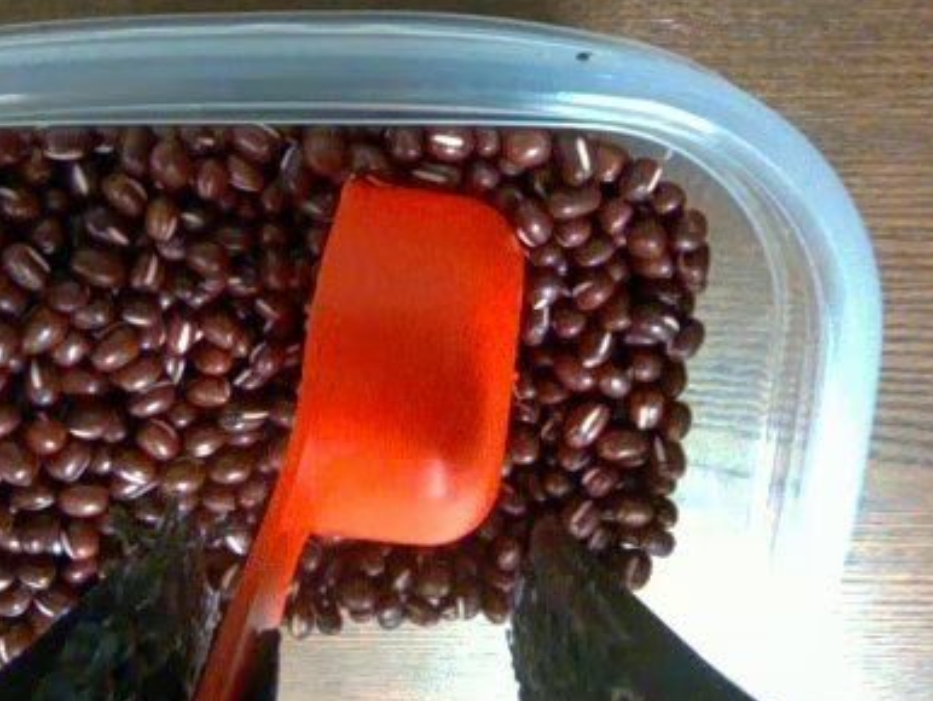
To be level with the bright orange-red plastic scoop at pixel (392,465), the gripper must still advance 9 mm.
